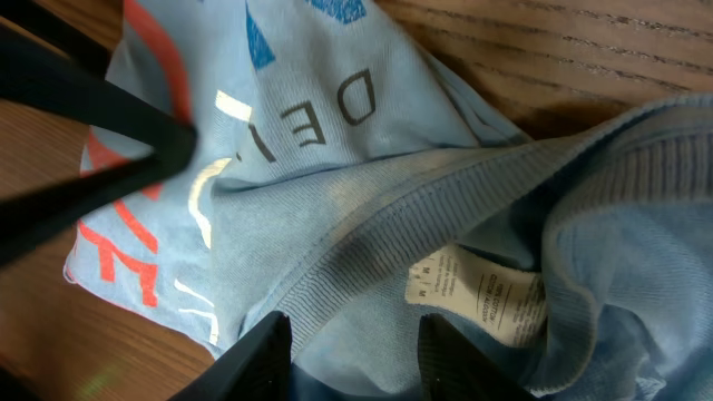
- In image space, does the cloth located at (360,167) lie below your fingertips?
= no
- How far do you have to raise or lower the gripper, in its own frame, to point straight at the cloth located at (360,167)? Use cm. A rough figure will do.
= 3 up
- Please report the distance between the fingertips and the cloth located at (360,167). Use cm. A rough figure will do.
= 5
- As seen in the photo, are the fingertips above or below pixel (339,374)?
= above
